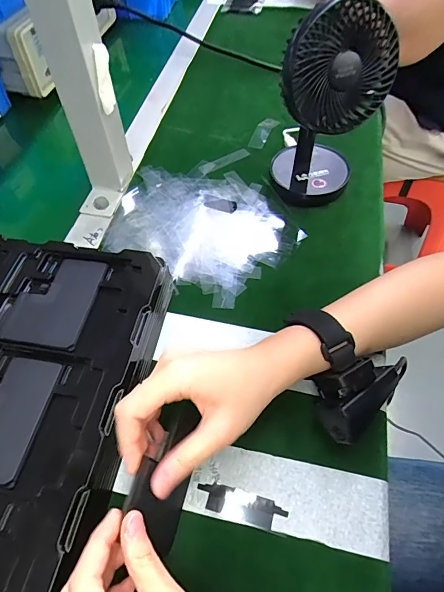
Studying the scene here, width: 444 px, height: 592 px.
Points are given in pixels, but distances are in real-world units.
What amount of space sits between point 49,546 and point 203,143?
492 millimetres

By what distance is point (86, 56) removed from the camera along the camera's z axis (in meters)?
0.358

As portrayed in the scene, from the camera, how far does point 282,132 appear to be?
21.54 inches

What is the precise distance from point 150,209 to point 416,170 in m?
0.846

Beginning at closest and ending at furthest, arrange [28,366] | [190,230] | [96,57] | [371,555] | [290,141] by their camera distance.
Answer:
1. [371,555]
2. [28,366]
3. [96,57]
4. [190,230]
5. [290,141]

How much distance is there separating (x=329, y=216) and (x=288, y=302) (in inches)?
5.61

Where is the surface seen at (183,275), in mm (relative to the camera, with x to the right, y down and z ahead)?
(-41, -21, 413)

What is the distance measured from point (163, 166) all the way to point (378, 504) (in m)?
0.436

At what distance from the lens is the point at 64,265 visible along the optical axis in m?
0.369

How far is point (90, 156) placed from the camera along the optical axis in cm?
44.8

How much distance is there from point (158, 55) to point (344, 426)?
839 mm

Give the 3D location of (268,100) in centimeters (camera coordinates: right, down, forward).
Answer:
(7.0, -29.6, 60.6)

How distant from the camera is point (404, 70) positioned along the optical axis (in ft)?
2.732

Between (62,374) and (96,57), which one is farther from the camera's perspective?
(96,57)

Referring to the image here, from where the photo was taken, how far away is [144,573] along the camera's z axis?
0.208 m

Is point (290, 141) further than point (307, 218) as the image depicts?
Yes

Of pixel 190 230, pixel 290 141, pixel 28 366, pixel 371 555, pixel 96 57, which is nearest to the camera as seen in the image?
pixel 371 555

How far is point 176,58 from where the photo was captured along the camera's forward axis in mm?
674

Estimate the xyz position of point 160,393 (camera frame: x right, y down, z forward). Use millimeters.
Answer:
(-39, 61, 245)

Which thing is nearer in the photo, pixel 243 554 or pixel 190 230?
pixel 243 554

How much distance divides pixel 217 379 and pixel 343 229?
0.882 feet

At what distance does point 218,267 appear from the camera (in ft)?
1.362

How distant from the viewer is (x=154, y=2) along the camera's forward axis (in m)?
0.770
